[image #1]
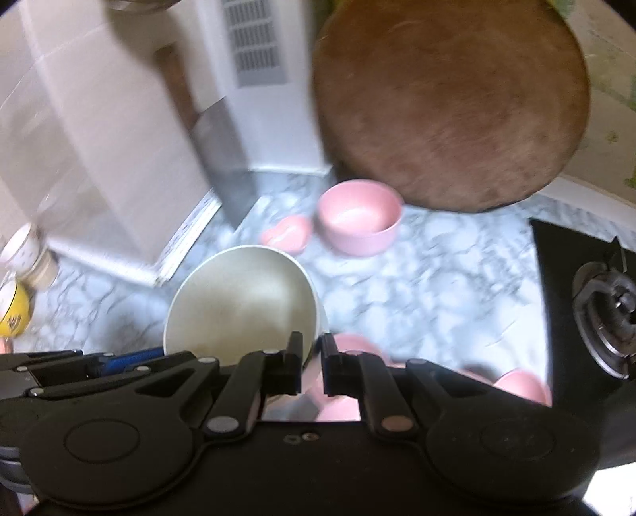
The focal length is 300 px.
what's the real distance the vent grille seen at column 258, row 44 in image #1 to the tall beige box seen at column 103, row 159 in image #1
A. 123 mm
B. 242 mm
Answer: B. 242 mm
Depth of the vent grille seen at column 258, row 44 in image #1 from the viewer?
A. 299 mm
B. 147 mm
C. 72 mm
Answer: A. 299 mm
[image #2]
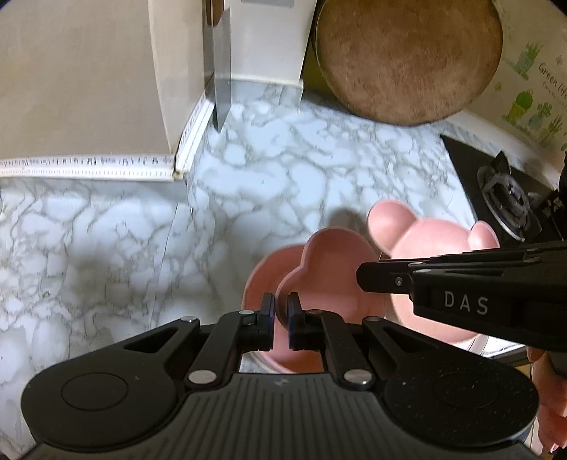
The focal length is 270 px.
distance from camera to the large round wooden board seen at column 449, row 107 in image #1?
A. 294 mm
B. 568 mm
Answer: A. 294 mm
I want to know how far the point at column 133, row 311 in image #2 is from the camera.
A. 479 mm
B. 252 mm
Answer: B. 252 mm
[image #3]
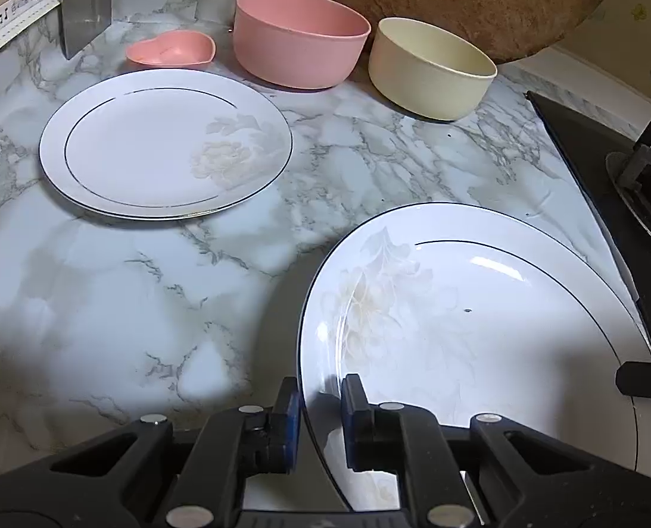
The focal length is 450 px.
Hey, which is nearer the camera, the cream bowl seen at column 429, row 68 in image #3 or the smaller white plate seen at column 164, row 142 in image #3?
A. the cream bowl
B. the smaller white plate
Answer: B. the smaller white plate
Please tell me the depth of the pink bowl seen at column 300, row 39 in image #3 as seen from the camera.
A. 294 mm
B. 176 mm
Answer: A. 294 mm
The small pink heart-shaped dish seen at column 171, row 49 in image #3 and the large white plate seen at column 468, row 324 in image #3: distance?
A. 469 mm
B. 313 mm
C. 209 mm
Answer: B. 313 mm
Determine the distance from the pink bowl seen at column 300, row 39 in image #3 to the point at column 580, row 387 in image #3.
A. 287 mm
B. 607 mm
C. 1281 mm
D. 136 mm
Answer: A. 287 mm
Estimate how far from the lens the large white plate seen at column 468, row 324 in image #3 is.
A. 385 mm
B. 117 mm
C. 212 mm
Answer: C. 212 mm
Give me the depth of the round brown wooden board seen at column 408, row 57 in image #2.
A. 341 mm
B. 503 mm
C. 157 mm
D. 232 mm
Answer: A. 341 mm
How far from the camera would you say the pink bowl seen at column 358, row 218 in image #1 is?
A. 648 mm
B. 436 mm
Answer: B. 436 mm
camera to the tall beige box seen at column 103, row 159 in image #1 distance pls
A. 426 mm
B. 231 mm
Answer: B. 231 mm
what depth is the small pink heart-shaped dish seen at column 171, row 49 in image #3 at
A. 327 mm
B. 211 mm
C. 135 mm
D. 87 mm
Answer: A. 327 mm
